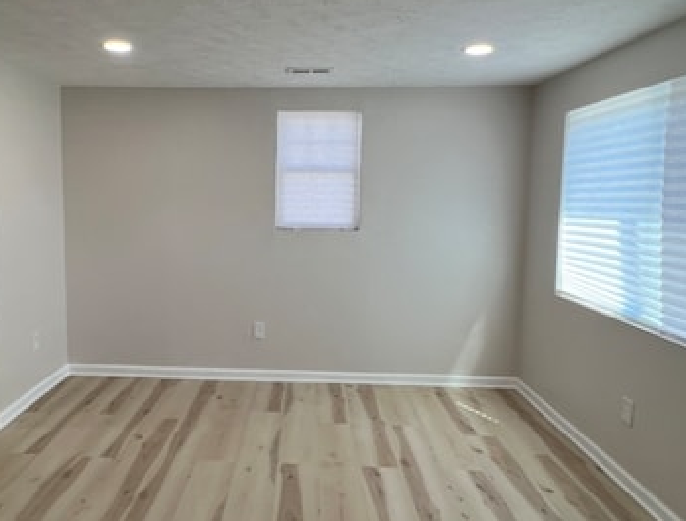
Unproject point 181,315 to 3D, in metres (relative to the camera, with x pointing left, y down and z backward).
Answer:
(1.39, 0.45, -3.75)

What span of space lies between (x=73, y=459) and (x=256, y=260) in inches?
72.7

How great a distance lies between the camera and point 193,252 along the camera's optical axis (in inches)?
145

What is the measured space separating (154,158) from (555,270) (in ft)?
10.3

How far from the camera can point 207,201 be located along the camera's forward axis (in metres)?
3.63

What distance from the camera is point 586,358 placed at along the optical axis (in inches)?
123

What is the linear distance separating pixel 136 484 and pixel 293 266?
1.91m

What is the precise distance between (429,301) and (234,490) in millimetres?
2108

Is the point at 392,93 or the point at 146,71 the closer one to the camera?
the point at 146,71

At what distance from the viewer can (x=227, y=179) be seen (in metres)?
3.62

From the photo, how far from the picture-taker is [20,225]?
9.77 ft

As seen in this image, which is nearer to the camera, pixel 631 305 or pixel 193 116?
pixel 631 305

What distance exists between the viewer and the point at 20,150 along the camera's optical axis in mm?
2934

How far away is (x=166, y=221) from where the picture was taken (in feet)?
11.9

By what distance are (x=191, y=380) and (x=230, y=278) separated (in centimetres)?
92

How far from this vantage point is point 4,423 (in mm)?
2855

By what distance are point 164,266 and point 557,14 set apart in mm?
3119

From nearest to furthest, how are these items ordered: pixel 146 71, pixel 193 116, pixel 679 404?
pixel 679 404, pixel 146 71, pixel 193 116

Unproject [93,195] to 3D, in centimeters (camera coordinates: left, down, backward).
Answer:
(209, -55, -353)

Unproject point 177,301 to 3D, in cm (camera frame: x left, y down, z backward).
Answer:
(142, 33, -373)

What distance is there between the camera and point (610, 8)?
2.17 metres

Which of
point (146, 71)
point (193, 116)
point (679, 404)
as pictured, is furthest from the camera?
point (193, 116)

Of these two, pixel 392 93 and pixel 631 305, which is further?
pixel 392 93
